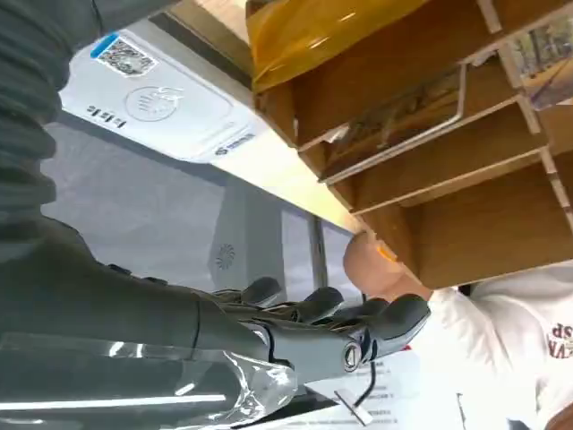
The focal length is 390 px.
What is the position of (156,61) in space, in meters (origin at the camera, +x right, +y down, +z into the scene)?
(-0.068, -0.081, 0.209)

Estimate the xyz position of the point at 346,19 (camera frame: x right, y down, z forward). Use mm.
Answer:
(25, -81, 159)

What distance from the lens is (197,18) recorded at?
0.721ft

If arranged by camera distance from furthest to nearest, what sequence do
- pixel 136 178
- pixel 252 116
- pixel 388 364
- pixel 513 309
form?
1. pixel 388 364
2. pixel 136 178
3. pixel 513 309
4. pixel 252 116

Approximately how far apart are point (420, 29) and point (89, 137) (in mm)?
1679

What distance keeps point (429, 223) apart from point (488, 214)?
0.04 meters

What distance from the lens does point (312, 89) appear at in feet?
0.66

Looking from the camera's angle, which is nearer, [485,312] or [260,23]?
[260,23]

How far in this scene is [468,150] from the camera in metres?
0.18

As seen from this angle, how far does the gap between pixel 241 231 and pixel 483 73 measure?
124.7cm

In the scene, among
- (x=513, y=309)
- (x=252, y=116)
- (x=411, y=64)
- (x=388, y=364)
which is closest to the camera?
(x=411, y=64)

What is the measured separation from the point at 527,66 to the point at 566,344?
634mm

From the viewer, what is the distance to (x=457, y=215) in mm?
259

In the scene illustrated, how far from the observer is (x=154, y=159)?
69.03 inches

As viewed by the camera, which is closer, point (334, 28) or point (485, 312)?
point (334, 28)

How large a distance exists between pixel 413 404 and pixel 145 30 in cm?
576.5

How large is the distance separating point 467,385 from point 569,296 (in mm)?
233

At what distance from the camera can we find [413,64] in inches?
6.35

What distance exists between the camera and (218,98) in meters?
0.24

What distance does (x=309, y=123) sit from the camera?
0.20 m

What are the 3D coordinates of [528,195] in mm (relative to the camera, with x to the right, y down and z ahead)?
(151, -12, 230)

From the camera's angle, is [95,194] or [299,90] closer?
[299,90]

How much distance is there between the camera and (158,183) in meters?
1.95
